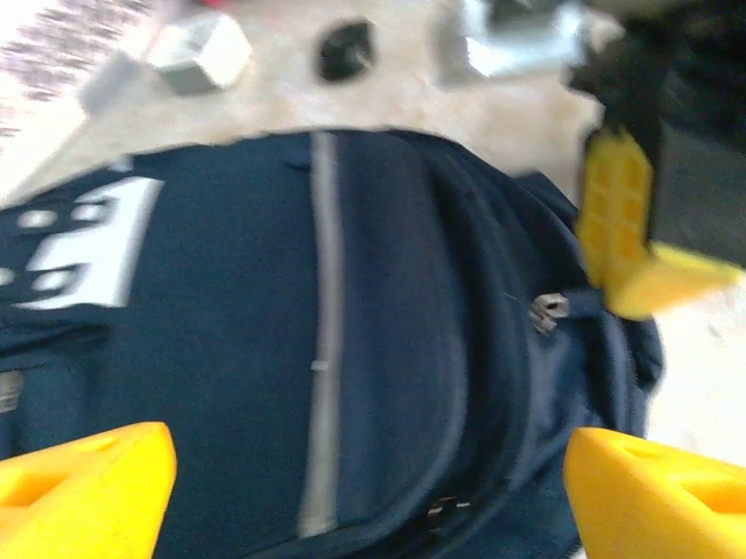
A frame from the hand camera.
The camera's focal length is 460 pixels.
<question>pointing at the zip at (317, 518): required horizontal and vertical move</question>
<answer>1.7 cm left / 6.4 cm down</answer>
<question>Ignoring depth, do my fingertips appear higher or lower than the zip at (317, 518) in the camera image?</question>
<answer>higher</answer>
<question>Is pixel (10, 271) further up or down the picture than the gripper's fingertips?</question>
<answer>up</answer>
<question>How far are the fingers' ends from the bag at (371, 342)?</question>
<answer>approximately 8.7 cm</answer>
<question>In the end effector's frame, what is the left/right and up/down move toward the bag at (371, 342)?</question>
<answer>0.1 cm right / 2.8 cm down</answer>
